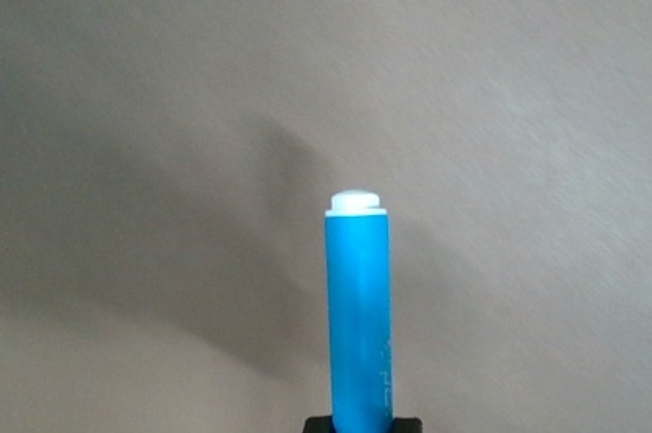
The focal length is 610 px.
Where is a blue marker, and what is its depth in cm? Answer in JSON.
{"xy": [355, 220], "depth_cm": 13.6}
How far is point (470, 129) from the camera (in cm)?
19.1
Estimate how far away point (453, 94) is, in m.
0.19
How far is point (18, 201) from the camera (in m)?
0.18
